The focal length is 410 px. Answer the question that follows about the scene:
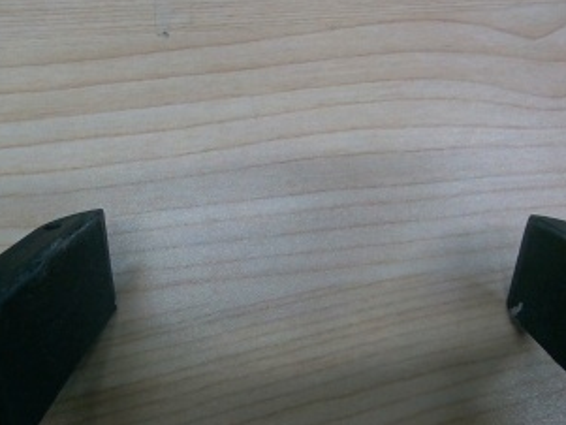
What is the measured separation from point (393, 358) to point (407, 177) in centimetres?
5.1

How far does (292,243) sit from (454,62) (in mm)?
81

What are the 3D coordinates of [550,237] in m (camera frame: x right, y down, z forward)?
(0.051, 0.005, 0.079)

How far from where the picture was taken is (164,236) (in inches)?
4.37

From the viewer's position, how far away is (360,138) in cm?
12.5

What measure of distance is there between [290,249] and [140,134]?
58mm

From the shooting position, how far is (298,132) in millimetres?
125

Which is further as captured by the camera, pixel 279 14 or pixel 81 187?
pixel 279 14

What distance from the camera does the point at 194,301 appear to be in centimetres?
10.4

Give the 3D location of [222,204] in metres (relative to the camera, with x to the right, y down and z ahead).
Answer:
(-0.017, -0.002, 0.115)

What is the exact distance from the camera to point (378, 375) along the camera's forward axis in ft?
0.32

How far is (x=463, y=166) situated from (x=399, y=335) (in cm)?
5.4

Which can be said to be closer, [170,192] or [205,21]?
[170,192]

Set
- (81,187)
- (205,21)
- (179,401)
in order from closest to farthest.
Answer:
1. (179,401)
2. (81,187)
3. (205,21)

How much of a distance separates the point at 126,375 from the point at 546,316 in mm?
93

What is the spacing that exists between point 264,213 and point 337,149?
0.03m

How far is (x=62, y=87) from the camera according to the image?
12.8 centimetres

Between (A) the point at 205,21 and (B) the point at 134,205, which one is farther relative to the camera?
(A) the point at 205,21

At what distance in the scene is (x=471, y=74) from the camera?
0.13 m

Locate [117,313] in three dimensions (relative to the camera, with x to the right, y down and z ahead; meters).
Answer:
(-0.042, 0.025, 0.102)

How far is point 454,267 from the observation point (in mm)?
110

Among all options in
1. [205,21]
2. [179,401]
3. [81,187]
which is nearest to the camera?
[179,401]

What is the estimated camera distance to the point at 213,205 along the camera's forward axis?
0.12 metres
